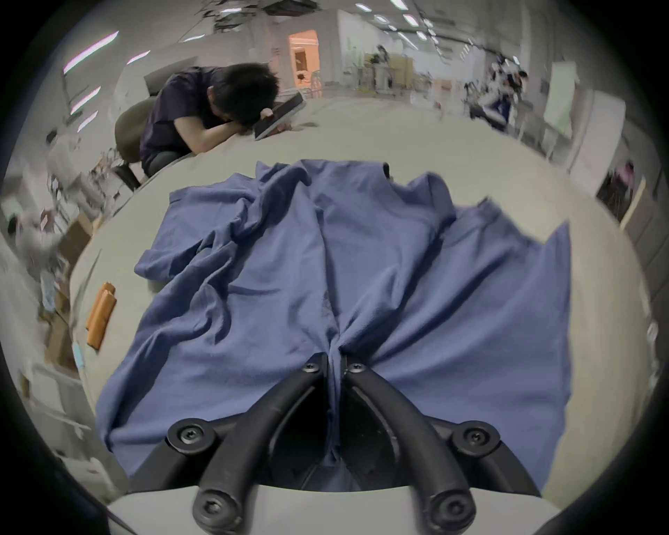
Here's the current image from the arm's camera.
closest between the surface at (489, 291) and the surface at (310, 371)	the surface at (310, 371)
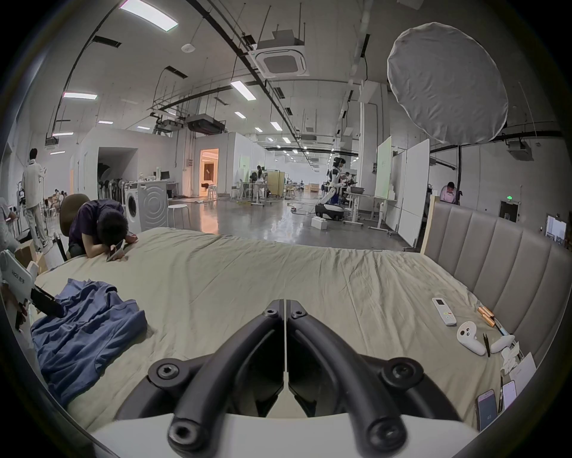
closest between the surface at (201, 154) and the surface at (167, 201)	the surface at (167, 201)
